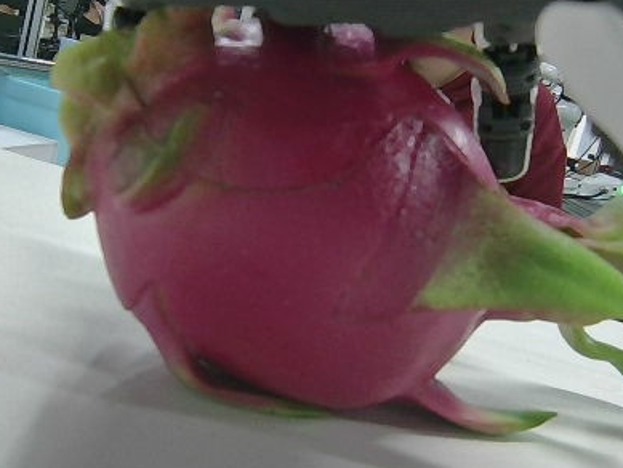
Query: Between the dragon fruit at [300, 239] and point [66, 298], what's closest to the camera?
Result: dragon fruit at [300, 239]
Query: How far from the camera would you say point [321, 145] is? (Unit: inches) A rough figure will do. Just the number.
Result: 6
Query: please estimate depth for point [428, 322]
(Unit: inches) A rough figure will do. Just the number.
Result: 7
